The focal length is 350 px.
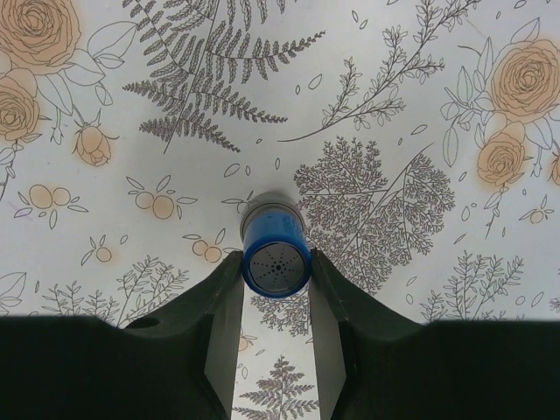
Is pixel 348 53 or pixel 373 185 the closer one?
pixel 348 53

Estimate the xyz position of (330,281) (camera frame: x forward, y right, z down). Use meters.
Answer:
(0.105, 0.015, 0.021)

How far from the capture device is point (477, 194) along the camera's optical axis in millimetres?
190

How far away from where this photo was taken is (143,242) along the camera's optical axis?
0.185m

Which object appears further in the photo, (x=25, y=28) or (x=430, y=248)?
(x=430, y=248)

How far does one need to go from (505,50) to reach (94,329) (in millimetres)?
209

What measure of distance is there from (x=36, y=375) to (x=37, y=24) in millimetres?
177

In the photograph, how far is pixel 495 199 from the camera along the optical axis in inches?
7.56

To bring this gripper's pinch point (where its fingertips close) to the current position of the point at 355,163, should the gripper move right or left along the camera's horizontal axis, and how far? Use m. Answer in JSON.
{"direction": "right", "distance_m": 0.041}

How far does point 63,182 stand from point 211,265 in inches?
3.39

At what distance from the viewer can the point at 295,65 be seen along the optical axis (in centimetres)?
16.4

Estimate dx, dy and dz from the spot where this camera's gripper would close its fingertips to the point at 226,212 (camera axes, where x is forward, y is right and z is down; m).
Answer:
(0.034, -0.027, -0.020)

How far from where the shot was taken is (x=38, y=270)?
0.185m

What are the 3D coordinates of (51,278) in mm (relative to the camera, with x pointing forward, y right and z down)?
(187, -126, 36)

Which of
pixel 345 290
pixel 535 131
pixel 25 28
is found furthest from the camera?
pixel 535 131

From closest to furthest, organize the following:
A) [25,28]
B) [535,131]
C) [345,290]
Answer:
[345,290], [25,28], [535,131]

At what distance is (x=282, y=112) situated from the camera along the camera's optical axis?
0.557ft

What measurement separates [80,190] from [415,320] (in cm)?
20.6

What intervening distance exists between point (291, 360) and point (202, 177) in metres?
0.127

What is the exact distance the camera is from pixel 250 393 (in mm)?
220

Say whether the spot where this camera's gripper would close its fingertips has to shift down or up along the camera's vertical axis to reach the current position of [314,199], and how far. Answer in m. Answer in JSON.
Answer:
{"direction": "up", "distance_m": 0.027}

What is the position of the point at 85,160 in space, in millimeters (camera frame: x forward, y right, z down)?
(169, -97, -26)

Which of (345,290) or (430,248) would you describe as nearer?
(345,290)

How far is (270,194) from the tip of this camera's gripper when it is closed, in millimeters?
44

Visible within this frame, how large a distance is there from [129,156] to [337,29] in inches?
4.62

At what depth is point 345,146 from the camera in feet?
0.581

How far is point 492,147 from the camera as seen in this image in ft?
0.600
